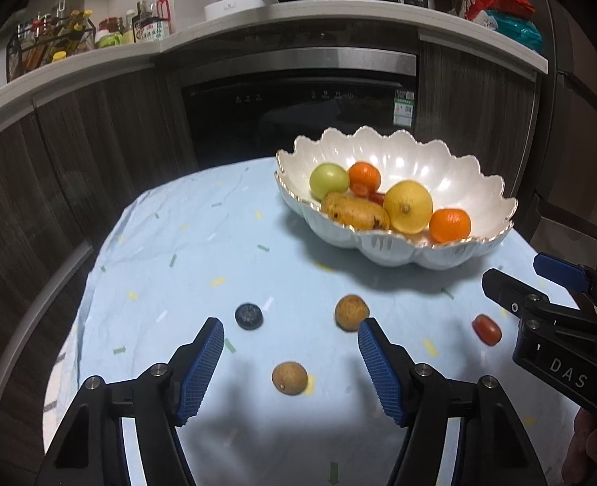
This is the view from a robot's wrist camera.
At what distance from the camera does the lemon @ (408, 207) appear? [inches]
8.1
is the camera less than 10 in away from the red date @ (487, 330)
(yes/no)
Yes.
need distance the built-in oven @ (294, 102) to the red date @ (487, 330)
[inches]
21.8
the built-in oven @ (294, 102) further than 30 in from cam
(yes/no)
No.
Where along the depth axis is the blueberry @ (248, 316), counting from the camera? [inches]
7.0
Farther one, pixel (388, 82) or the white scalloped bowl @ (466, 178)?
pixel (388, 82)
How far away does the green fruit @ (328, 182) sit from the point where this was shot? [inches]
10.5
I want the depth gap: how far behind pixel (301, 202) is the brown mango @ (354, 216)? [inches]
1.2
